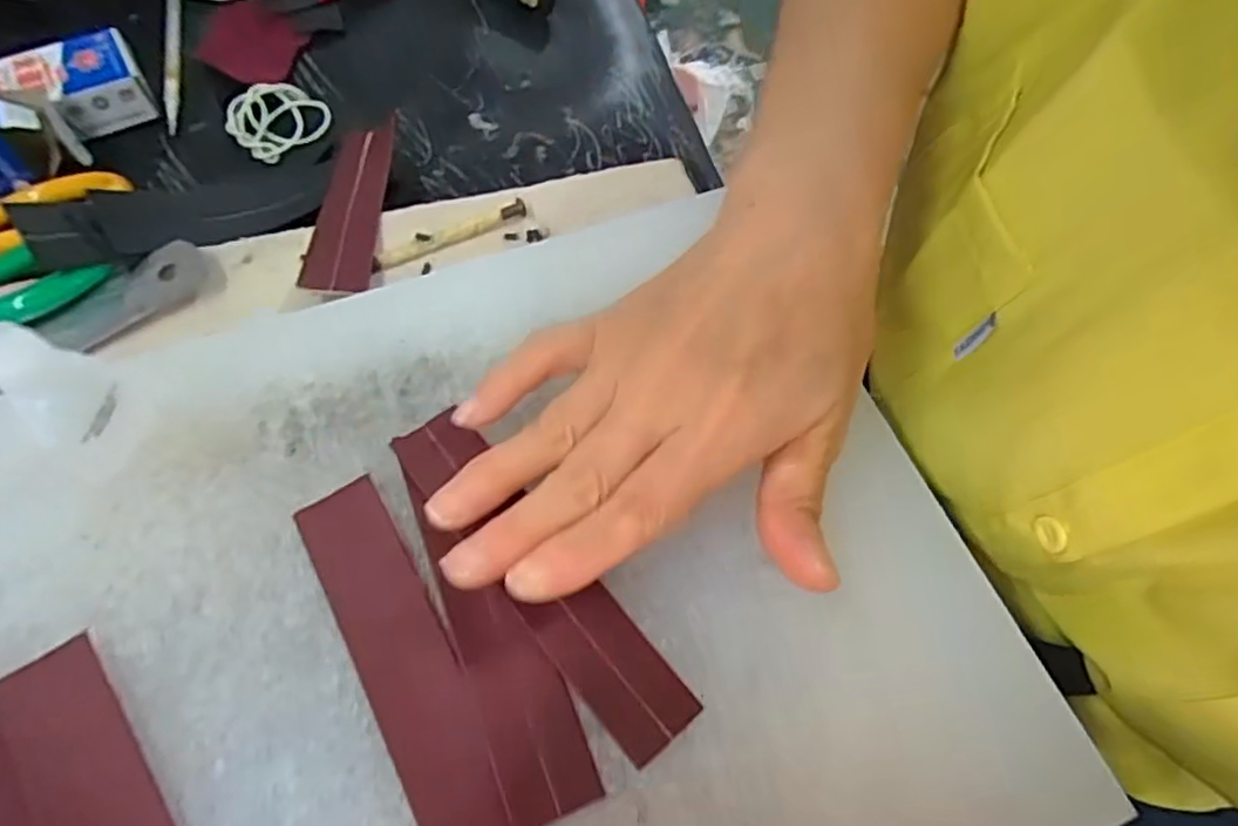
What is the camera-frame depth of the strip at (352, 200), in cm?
32.5
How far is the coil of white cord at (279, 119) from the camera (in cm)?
34.9
